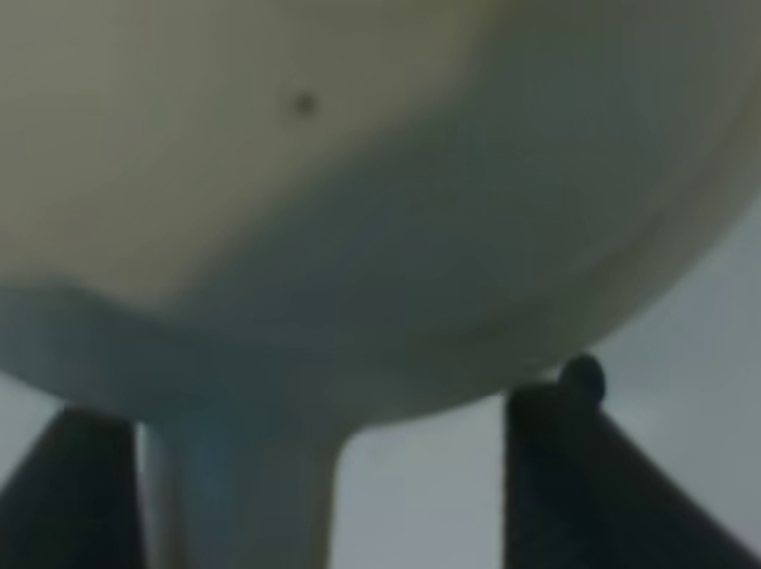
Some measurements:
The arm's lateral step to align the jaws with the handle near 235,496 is 0.005 m left.
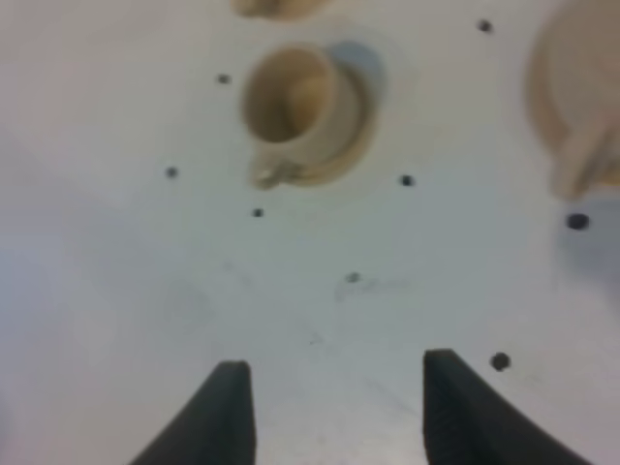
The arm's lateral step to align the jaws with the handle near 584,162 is 0.123 m right.
